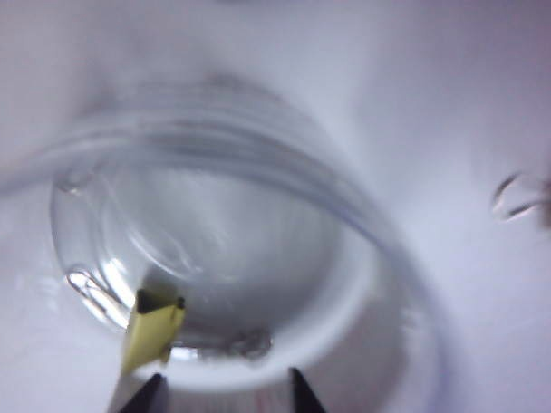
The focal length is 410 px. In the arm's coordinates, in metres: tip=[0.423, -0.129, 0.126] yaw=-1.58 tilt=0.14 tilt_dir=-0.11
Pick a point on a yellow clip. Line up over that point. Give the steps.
Yellow clip: pixel (157, 319)
Spot straight below the gripper: (239, 287)
Offset right in the picture ≈ -0.025 m
Offset up in the picture ≈ -0.007 m
Picture right, in the arm's axes = (cos(yaw), sin(yaw)) = (cos(-1.58), sin(-1.58)) = (-0.009, -1.000)
Picture up, in the arm's axes = (-sin(yaw), cos(yaw)) = (1.000, -0.009)
Move = offset right · picture right + offset up · picture up = -0.025 · (-0.009, -1.000) + (-0.007) · (1.000, -0.009) = (-0.007, 0.025) m
Goal = tip + move = (0.423, -0.129) + (-0.007, 0.025) = (0.416, -0.104) m
Length of the move = √((-0.007)² + 0.025²) = 0.026 m
Lined up before the move (within 0.02 m)? 0.026 ≥ 0.02, so no
